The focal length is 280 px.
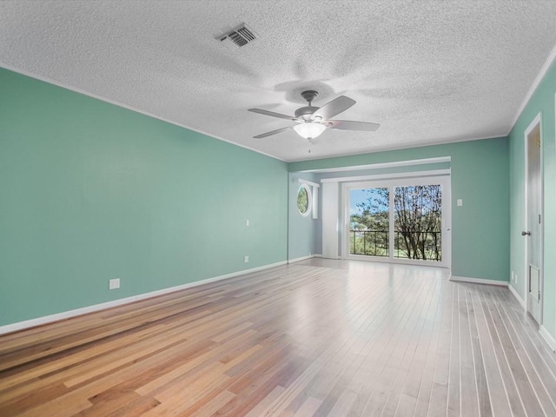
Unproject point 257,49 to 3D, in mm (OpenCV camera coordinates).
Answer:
(-166, -1291, 2295)

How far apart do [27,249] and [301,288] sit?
336cm

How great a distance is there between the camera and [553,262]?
245 cm

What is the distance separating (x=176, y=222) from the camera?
4188mm

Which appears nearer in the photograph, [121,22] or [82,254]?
[121,22]

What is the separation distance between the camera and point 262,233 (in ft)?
19.6

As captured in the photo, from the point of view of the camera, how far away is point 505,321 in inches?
119

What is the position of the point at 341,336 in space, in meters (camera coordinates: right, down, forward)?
(0.59, 1.19, 2.62)

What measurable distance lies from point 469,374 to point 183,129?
438cm

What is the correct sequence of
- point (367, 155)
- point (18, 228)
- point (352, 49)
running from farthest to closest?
point (367, 155), point (18, 228), point (352, 49)

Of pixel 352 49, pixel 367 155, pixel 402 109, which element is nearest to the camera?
pixel 352 49

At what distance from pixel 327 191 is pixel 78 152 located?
20.0 ft

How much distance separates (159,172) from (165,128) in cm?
67

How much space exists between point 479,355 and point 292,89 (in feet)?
9.61

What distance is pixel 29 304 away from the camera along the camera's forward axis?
2758 millimetres

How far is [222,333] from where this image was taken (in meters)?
2.66

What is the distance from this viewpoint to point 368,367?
2.08m

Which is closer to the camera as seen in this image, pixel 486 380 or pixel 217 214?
pixel 486 380

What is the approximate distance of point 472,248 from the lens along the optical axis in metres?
4.89

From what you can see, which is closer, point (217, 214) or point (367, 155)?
point (217, 214)

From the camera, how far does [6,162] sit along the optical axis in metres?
2.64

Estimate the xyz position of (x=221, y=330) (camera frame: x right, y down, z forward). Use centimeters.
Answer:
(-55, 118, 272)

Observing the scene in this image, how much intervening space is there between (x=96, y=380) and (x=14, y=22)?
8.45 ft
